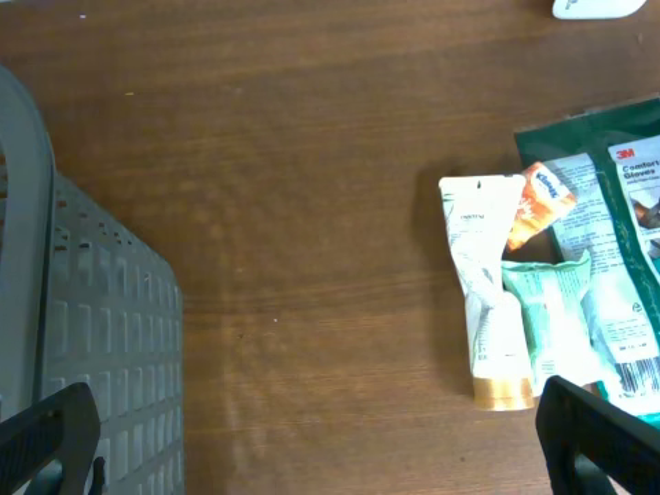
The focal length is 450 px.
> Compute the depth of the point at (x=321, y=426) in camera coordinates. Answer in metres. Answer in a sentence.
It's roughly 0.414 m from the lens.
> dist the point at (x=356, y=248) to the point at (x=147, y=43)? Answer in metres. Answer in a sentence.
It's about 0.346 m.
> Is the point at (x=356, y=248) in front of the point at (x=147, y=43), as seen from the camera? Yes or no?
yes
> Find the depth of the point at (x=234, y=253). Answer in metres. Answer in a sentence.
The camera is 0.454 m from the point at (x=234, y=253).
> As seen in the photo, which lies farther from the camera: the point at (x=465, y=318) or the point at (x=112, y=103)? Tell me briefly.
Farther: the point at (x=112, y=103)
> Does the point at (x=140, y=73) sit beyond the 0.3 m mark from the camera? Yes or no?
yes
